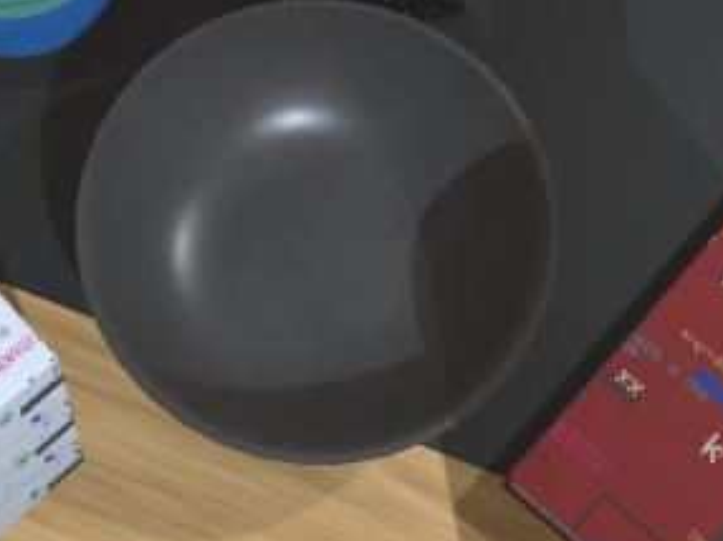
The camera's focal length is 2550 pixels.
Range to point (x=127, y=362) (centimetres)? Number only. 84.2
Please compute the straight-line distance between the bowl near (x=317, y=231) and point (x=84, y=337). (Unit: centimetres) Number only. 9.0
How far is the bowl near (x=317, y=231) from where the picture was taken (centimetres)? Number only. 90.5
Tell me if point (x=362, y=302) is nearer to the camera than 110 centimetres. yes
What's the distance to point (x=438, y=312) from the camera position (centimetres)? Number only. 89.7
Tell me how far it is between point (x=438, y=312) and point (x=362, y=302). (Unit: centimetres) Number only. 2.7
Distance of point (x=256, y=448) relative to point (x=56, y=367) (centimetres)? Number only. 12.1
